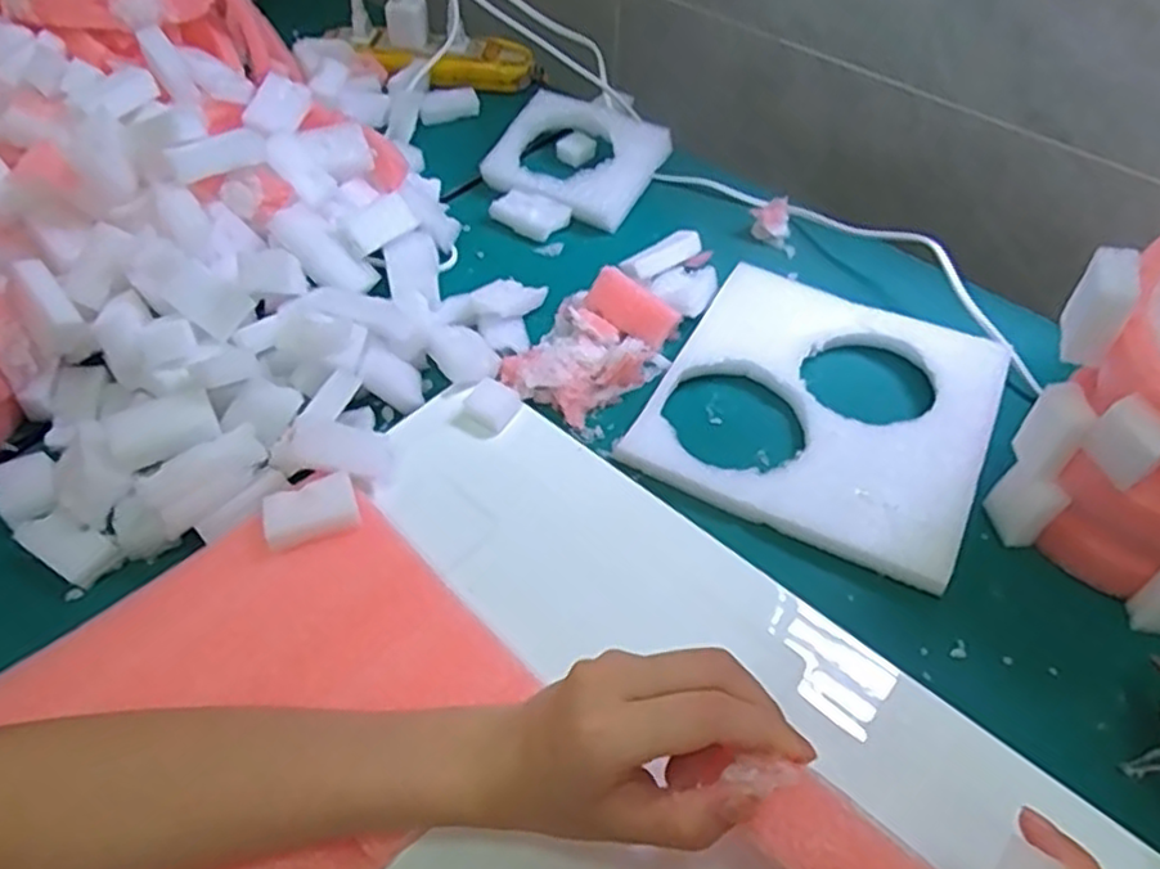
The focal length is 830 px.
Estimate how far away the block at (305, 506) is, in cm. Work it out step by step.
Edges: (262, 526), (355, 496)
Real size ≈ 4.7 cm
Apparent size = sqrt((355 - 262)^2 + (526 - 496)^2) = 98 px
Depth = focal length * real size / apparent size = 830 * 4.7 / 98 = 39.8 cm
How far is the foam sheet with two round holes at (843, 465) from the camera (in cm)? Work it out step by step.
Edges: (673, 360), (978, 482)
Real size ≈ 18.7 cm
Apparent size = sqrt((978 - 673)^2 + (482 - 360)^2) = 328 px
Depth = focal length * real size / apparent size = 830 * 18.7 / 328 = 47.3 cm
